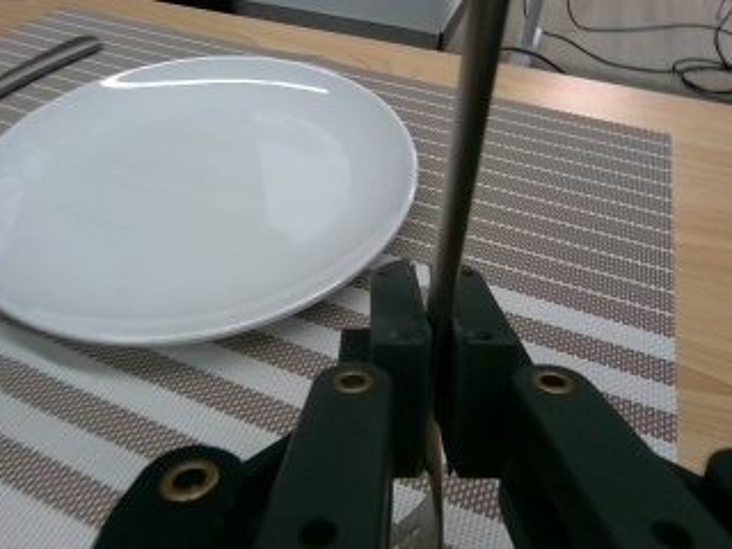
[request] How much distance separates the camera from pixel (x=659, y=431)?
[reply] Around 16.6 cm.
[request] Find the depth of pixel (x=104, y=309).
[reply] Its depth is about 18.5 cm.
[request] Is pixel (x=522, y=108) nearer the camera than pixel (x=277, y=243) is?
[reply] no
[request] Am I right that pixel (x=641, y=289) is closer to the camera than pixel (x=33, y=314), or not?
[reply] no
